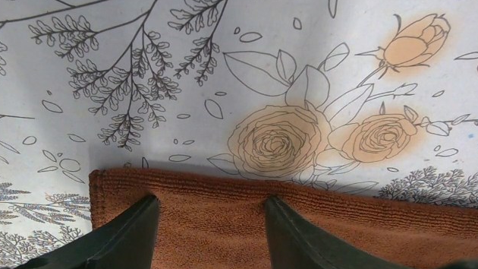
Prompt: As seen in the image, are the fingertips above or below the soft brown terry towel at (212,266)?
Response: Above.

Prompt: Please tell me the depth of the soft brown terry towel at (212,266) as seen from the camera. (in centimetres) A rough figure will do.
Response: 19 cm.

